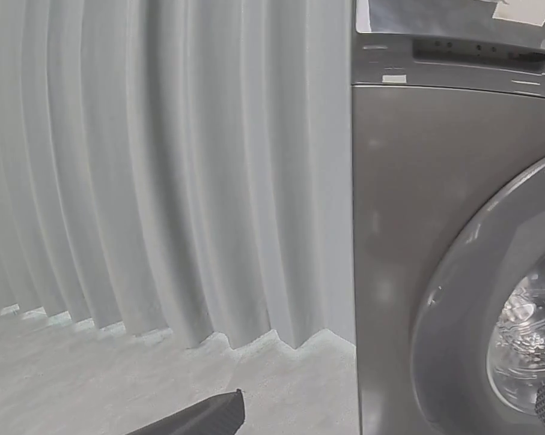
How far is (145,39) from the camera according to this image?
0.805m

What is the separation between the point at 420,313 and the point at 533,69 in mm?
242

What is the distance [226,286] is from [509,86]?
0.893 m

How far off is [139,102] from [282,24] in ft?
1.384

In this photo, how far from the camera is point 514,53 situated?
186mm

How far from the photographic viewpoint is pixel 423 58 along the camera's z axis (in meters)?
0.220

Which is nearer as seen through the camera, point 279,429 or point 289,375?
point 279,429

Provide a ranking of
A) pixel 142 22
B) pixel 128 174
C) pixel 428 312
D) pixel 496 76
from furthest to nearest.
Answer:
pixel 128 174 > pixel 142 22 > pixel 428 312 > pixel 496 76

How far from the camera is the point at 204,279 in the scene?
101.3 cm

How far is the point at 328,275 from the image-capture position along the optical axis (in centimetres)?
88.2

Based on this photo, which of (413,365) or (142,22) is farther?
(142,22)

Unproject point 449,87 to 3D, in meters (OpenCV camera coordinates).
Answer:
(0.137, -0.112, 0.218)

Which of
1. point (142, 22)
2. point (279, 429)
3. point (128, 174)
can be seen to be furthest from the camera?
point (128, 174)

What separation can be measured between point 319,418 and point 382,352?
1.705 feet

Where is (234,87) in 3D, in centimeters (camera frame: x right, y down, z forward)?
(-11.5, -34.4, 83.9)

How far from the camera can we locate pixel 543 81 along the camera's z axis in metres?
0.184

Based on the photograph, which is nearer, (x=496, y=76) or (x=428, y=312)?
(x=496, y=76)

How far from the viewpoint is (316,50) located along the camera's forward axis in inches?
28.80

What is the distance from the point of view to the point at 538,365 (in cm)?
33.0

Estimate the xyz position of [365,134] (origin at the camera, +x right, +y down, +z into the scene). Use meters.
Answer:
(0.076, -0.073, 0.256)

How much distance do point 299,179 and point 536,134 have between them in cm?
66.1

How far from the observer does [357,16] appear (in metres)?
0.222

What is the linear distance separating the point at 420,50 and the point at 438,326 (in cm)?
25.0
